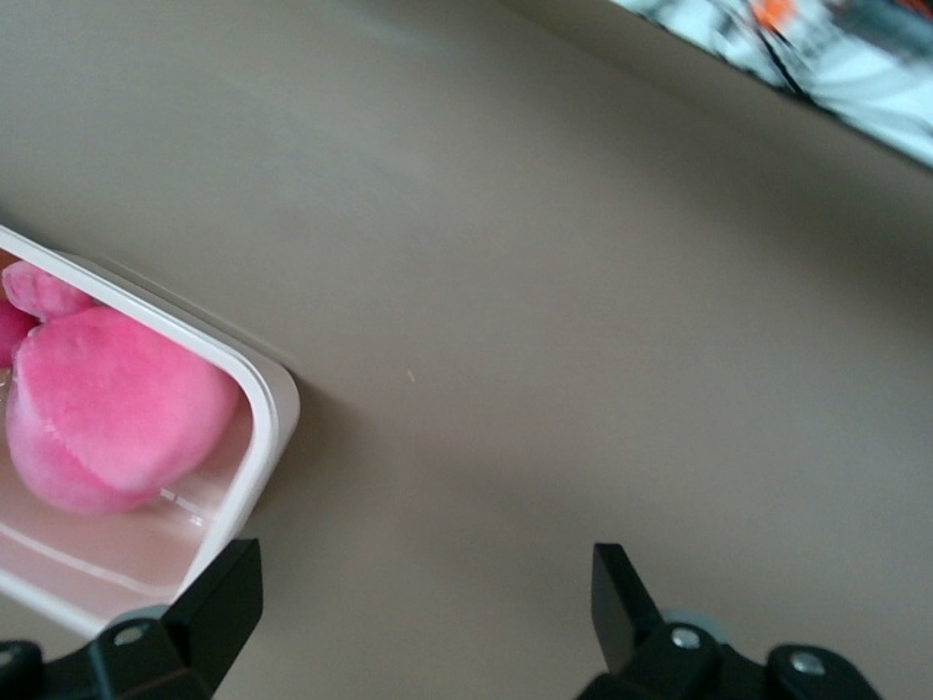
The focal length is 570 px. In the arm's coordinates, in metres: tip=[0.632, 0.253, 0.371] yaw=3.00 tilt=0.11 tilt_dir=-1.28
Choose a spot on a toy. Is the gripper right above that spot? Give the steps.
Toy: pixel (110, 414)
Spot straight below the gripper: (474, 410)
Error right in the picture ≈ -0.281 m
Error up in the picture ≈ 0.011 m
Picture right, in the arm's axes = (cos(yaw), sin(yaw)) = (cos(3.00), sin(3.00)) = (-0.990, 0.141)
Picture up, in the arm's axes = (-sin(yaw), cos(yaw)) = (-0.141, -0.990)
Move = error right · picture right + error up · picture up = -0.281 · (-0.990, 0.141) + 0.011 · (-0.141, -0.990) = (0.277, -0.051) m
Goal = tip + move = (0.632, 0.253) + (0.277, -0.051) = (0.909, 0.202) m
Length of the move = √(0.277² + (-0.051)²) = 0.282 m
Lined up (within 0.02 m)? 0.282 ≥ 0.02, so no
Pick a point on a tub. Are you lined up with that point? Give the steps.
Tub: pixel (264, 423)
Spot straight below the gripper: (474, 410)
Error right in the picture ≈ -0.139 m
Error up in the picture ≈ 0.011 m (measured parallel to the ground, though from here the point appears below the landing spot)
Picture right, in the arm's axes = (cos(yaw), sin(yaw)) = (cos(3.00), sin(3.00)) = (-0.990, 0.141)
Picture up, in the arm's axes = (-sin(yaw), cos(yaw)) = (-0.141, -0.990)
Move = error right · picture right + error up · picture up = -0.139 · (-0.990, 0.141) + 0.011 · (-0.141, -0.990) = (0.136, -0.030) m
Goal = tip + move = (0.632, 0.253) + (0.136, -0.030) = (0.768, 0.223) m
Length of the move = √(0.136² + (-0.030)²) = 0.139 m
Lined up (within 0.02 m)? 0.139 ≥ 0.02, so no
